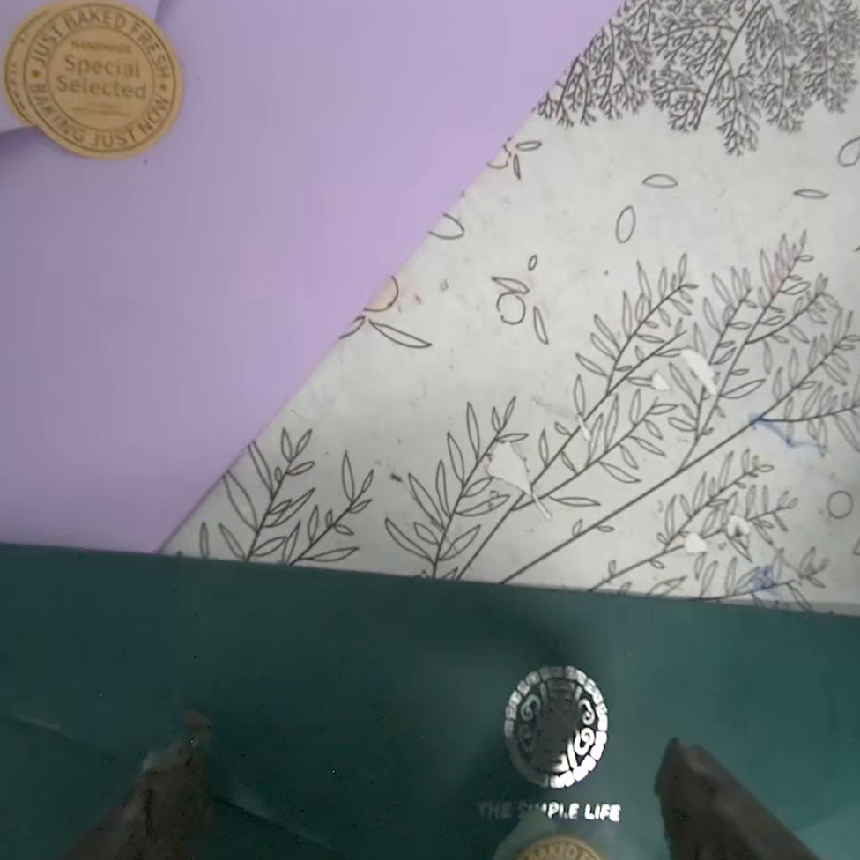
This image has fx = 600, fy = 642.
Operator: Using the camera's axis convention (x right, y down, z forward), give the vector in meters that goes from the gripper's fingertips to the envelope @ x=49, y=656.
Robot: (-0.059, -0.018, -0.001)
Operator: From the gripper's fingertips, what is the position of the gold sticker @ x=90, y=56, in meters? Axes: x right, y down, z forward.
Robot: (-0.057, -0.111, 0.006)
